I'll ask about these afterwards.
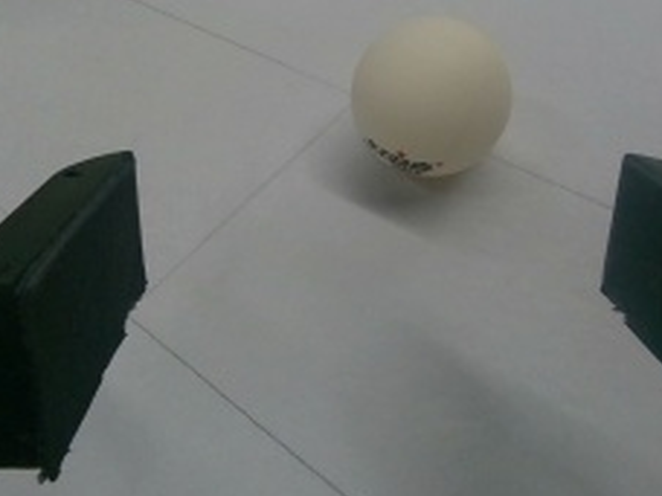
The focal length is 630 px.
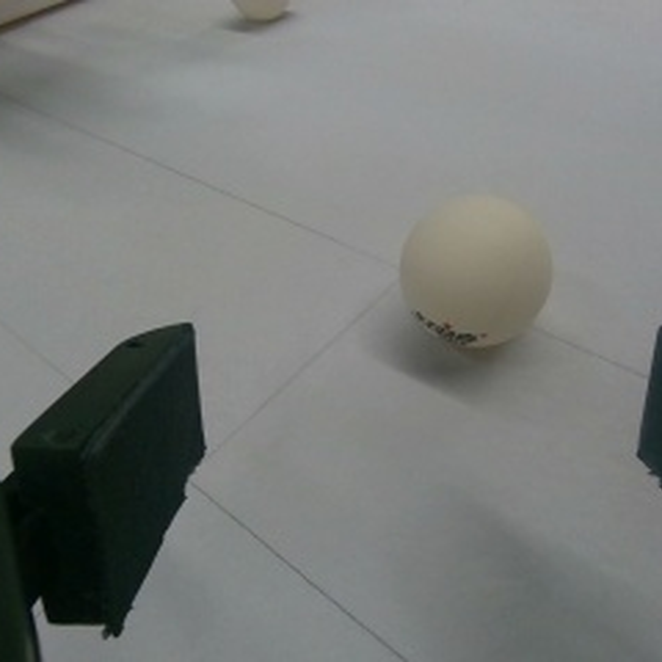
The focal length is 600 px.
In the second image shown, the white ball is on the right.
